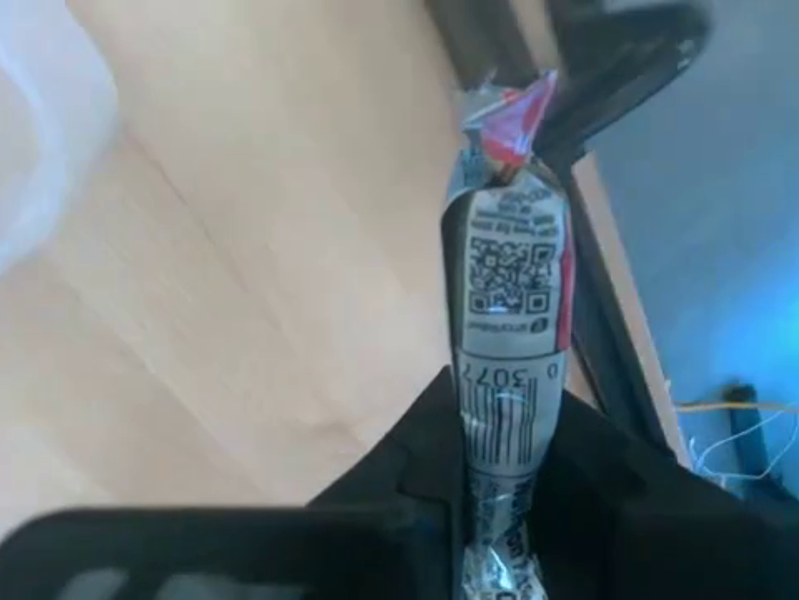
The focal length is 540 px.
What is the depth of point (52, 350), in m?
0.18
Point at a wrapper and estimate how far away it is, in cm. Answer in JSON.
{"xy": [506, 224], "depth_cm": 6.3}
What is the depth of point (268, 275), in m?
0.19
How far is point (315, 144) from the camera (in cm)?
18.1
